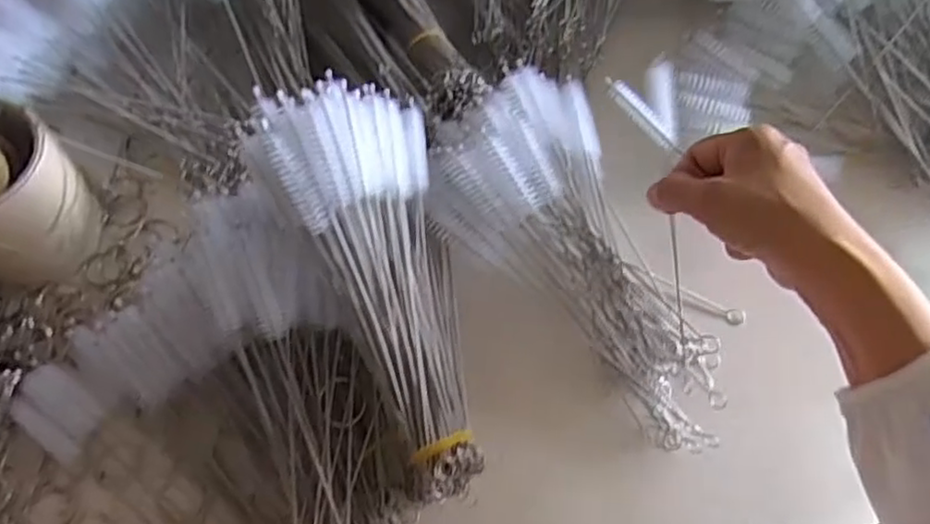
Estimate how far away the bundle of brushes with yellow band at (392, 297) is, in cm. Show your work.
Endpoints: (341, 78), (414, 497)
True size ≈ 21.5 cm
Size in the image = √((414 - 341)² + (497 - 78)²) = 425 px
Focal length ≈ 690 px
Distance = focal length × true size / size in the image = 690 × 21.5 / 425 = 34.9 cm
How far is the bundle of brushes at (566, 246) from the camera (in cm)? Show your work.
Endpoints: (504, 79), (703, 450)
True size ≈ 24.9 cm
Size in the image = √((703 - 504)² + (450 - 79)²) = 421 px
Distance = focal length × true size / size in the image = 690 × 24.9 / 421 = 40.8 cm
